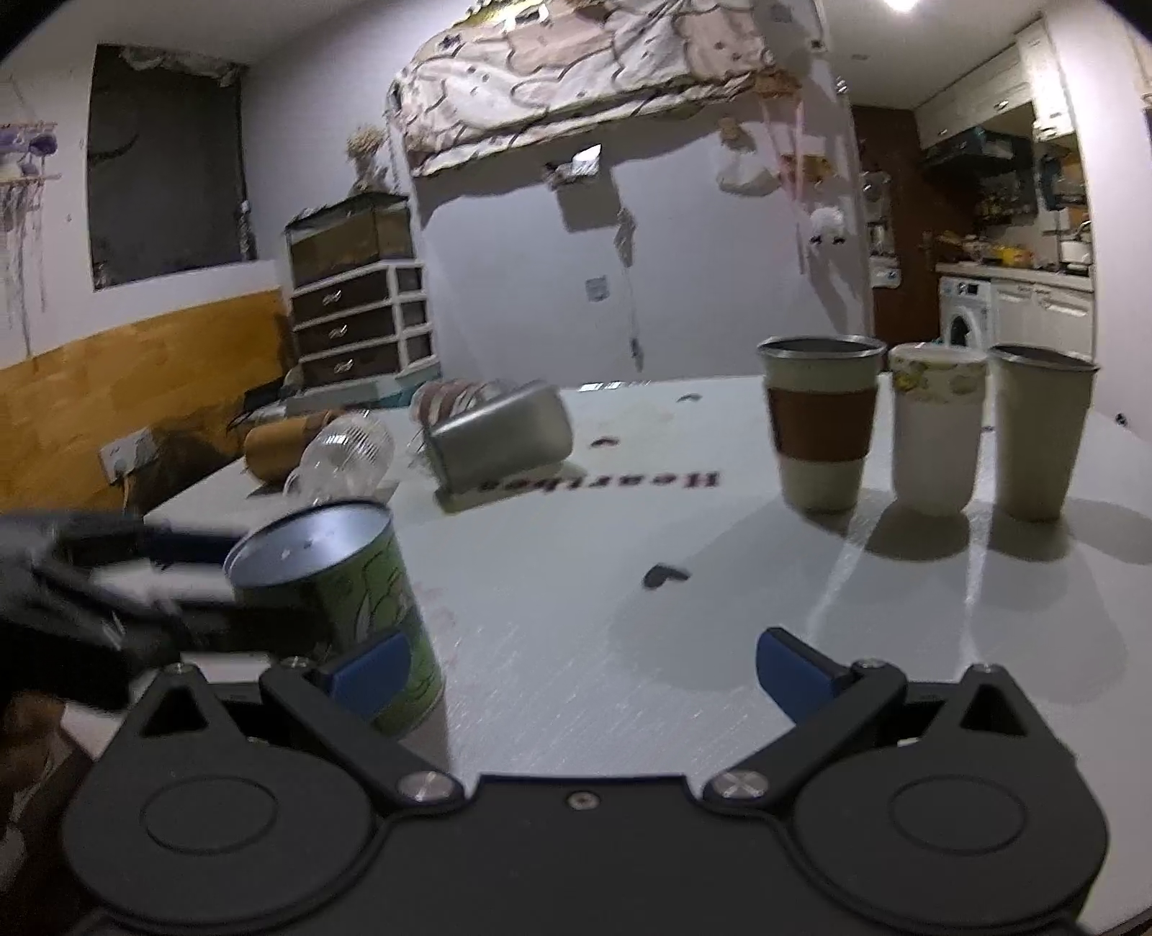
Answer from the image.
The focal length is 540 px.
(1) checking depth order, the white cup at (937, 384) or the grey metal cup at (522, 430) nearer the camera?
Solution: white cup
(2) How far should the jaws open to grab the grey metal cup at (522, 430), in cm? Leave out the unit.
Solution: 6.3
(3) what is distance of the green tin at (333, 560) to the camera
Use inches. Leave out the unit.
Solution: 6.4
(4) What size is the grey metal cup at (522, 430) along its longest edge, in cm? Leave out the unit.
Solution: 11.9
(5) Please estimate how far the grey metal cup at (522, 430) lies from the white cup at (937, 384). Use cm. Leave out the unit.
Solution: 30.9
